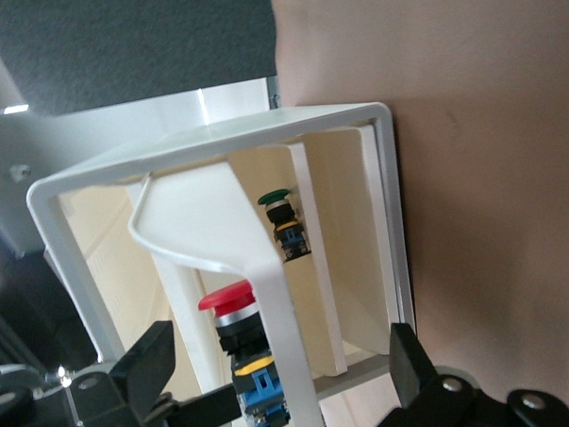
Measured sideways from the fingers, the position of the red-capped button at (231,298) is 3 centimeters to the left.
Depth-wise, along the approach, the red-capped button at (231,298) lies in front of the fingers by 3 centimeters.
